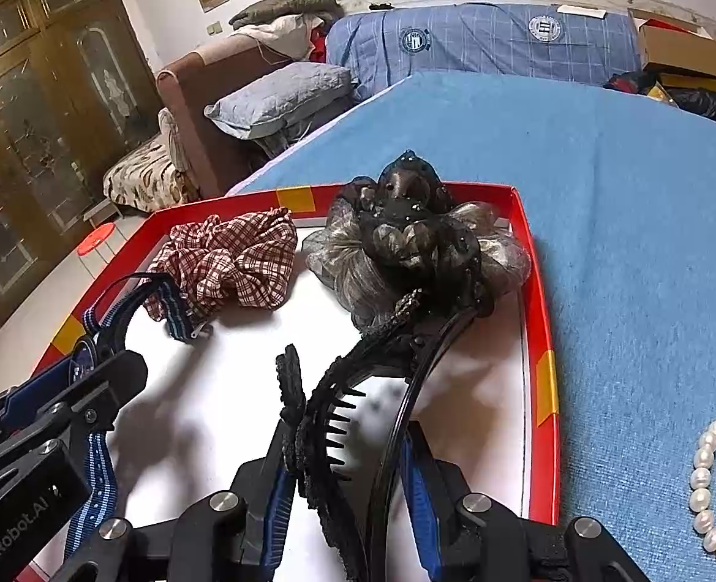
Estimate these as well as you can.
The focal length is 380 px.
Q1. What distance is the surface at (x=600, y=125) from the camera at?
A1. 319 millimeters

Q2. From this vantage point, how far off is the surface at (x=523, y=278)?
A2. 149 millimeters

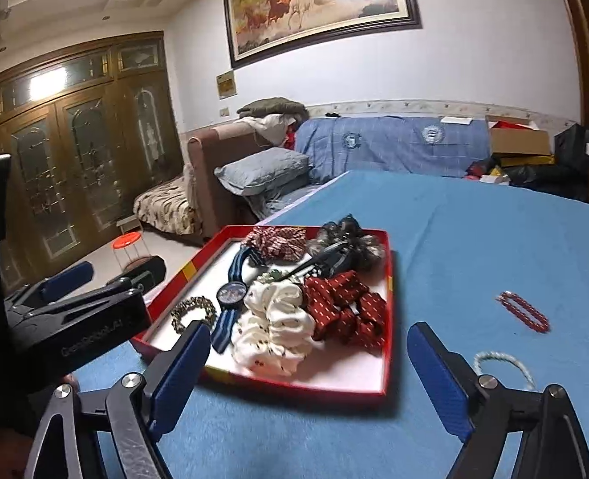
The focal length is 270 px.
Q3. What distance is the surface at (x=470, y=41) from the camera at?
A3. 1171 millimeters

Q4. From this vantage point, how far off is the surface at (x=244, y=85)?
A4. 2509 millimeters

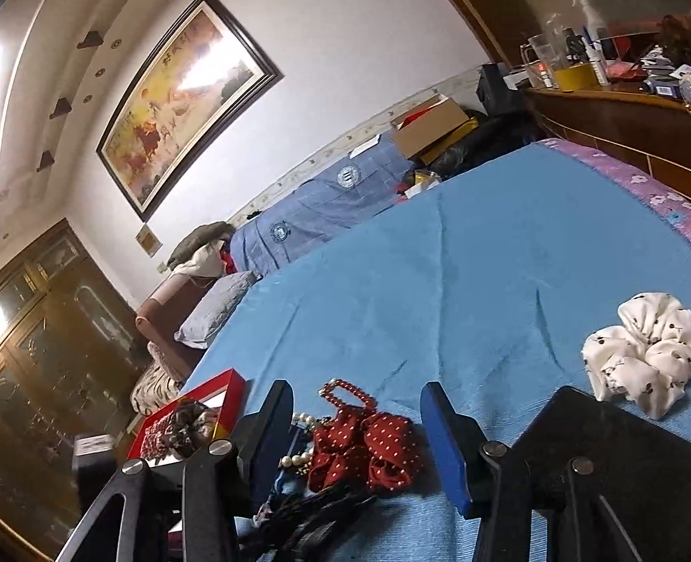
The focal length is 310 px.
Q5. What distance is the surface at (x=154, y=117) from the camera at?
A5. 1945 millimeters

Q6. From this vantage point, how far off is the surface at (x=445, y=153)?
A6. 1177 millimeters

